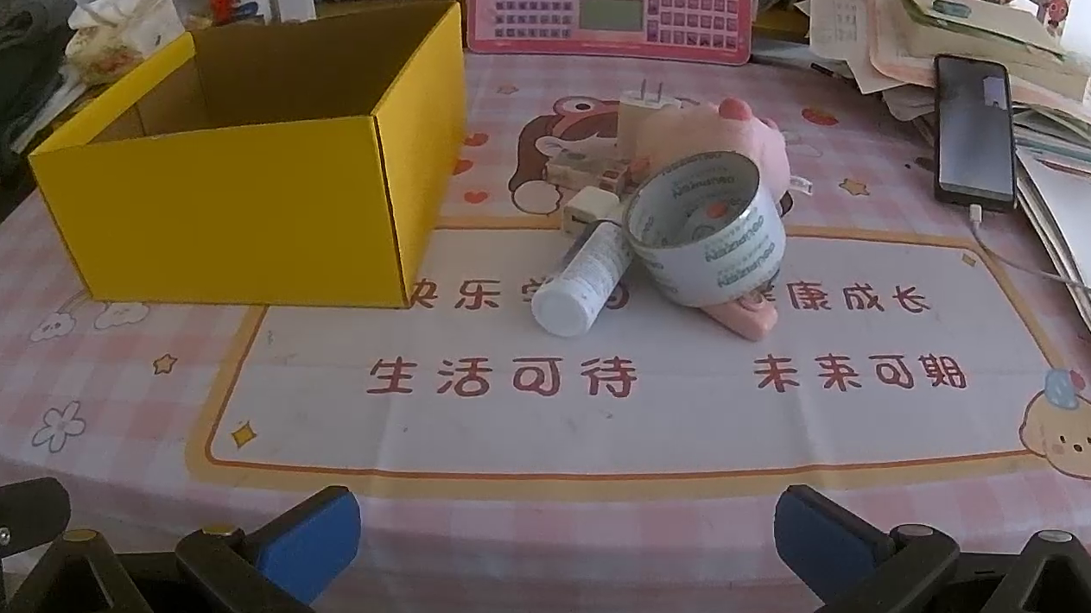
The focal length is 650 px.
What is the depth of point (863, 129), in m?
0.564
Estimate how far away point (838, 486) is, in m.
0.276
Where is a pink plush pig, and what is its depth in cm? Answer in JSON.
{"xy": [674, 135], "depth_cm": 40.4}
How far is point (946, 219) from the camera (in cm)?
45.0
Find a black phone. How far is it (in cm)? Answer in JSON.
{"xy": [976, 159], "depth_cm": 45.2}
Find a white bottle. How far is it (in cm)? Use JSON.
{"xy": [574, 299], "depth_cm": 32.4}
